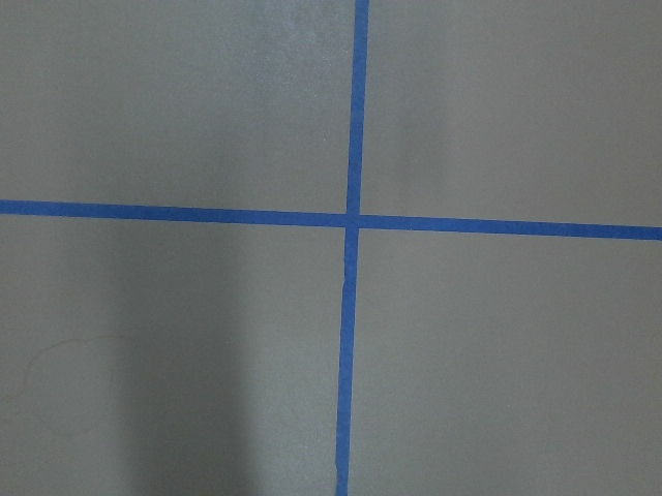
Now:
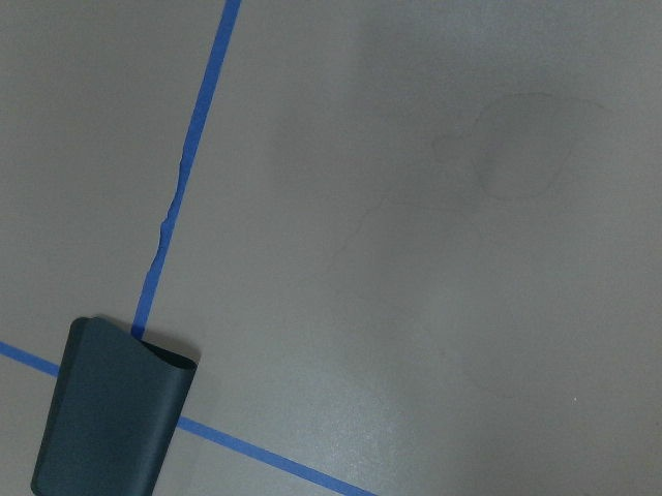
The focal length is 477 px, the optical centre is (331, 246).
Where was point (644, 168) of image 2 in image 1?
[177, 372]
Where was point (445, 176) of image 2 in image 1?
[15, 431]
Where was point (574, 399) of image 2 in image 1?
out of view
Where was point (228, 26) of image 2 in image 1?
out of view
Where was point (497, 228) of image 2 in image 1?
[77, 461]
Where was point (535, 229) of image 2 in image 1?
[109, 451]
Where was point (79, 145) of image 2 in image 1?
out of view
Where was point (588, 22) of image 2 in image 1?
[84, 273]
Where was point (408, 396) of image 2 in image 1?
out of view
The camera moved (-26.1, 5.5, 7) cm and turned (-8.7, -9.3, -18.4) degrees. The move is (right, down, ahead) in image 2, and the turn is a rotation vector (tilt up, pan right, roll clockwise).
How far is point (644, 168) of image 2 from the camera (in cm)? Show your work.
In image 1: (177, 372)
Lens distortion: small
With the camera's turn undone = (177, 372) rotated by (8.7, 9.3, 18.4) degrees = (242, 255)
Disparity in x = 242 - 644 = -402 px
Pixels from centre = 242 - 331 = -89 px
Depth = (focal length * move right - pixels from centre * move ahead) / disparity = (477 * (-26.1) - (-89) * 7) / (-402) = (-12449.7 - (-623)) / (-402) = -11826.7 / (-402) = 29.4 cm
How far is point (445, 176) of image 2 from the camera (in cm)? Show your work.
In image 1: (15, 431)
Lens distortion: small
With the camera's turn undone = (15, 431) rotated by (8.7, 9.3, 18.4) degrees = (97, 257)
Disparity in x = 97 - 445 = -348 px
Pixels from centre = 97 - 331 = -234 px
Depth = (focal length * move right - pixels from centre * move ahead) / disparity = (477 * (-26.1) - (-234) * 7) / (-348) = (-12449.7 - (-1638)) / (-348) = -10811.7 / (-348) = 31.1 cm
